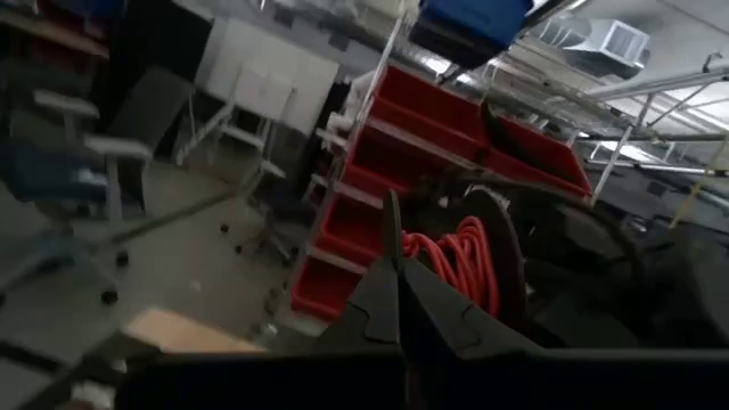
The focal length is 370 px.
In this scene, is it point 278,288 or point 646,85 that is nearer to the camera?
point 278,288

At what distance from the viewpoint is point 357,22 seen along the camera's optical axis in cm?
425.6

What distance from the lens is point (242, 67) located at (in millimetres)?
4419

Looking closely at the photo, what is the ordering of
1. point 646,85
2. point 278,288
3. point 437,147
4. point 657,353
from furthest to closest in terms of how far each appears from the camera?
point 646,85
point 278,288
point 437,147
point 657,353

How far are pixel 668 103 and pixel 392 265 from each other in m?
4.212

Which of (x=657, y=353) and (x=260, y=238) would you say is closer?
(x=657, y=353)

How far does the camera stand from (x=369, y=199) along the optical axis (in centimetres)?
166.9

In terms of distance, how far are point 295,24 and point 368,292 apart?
499.3 centimetres

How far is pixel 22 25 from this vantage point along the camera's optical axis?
2598mm

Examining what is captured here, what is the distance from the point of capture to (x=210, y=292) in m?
2.097

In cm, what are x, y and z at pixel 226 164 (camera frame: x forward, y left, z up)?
(459.9, 176.1, 54.5)

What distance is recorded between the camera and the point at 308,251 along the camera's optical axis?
1771mm

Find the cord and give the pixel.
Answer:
(463, 260)

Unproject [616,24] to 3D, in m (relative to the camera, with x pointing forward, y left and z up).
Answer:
(2.695, -1.849, 1.359)

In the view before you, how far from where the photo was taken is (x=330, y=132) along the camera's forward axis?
2152 mm

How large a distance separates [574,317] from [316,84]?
15.113ft

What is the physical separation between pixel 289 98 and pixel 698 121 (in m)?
4.126

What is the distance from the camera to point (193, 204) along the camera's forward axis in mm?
3282
